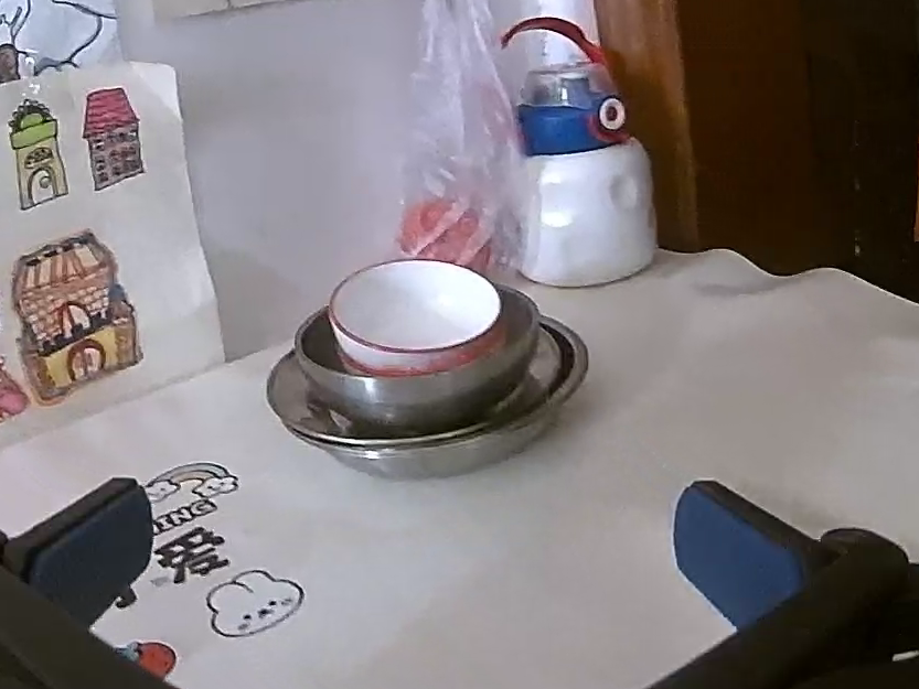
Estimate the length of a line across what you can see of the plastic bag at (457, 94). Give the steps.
Actual size ≈ 7.0 cm
Edges: (410, 91), (510, 98)
Apparent size = √((510 - 410)² + (98 - 91)²) = 100 px
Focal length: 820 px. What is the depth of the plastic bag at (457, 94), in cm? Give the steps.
Distance from the camera = focal length × actual size / apparent size = 820 × 7.0 / 100 = 57.4 cm
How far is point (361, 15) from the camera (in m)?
0.587
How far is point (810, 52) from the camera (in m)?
0.690
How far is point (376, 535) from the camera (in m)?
0.354
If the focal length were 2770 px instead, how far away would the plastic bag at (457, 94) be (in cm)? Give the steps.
Distance from the camera = focal length × actual size / apparent size = 2770 × 7.0 / 100 = 193.9 cm
